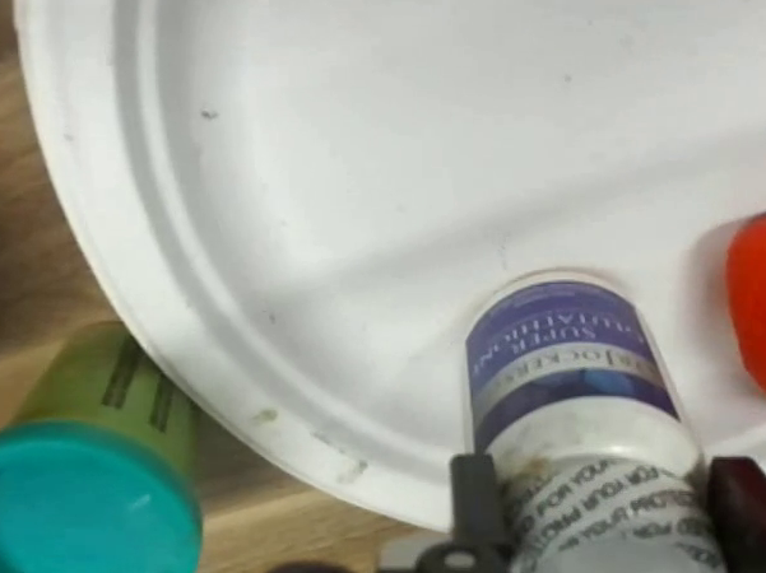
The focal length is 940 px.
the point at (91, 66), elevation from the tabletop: 0.9 in.
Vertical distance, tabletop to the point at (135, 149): 0.8 in.
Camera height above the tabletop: 7.7 in.
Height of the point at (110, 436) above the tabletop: 2.0 in.
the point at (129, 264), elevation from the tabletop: 0.9 in.
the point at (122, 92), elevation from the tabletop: 0.8 in.
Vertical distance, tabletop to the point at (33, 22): 0.9 in.
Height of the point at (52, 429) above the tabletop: 2.1 in.
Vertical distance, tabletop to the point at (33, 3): 0.9 in.
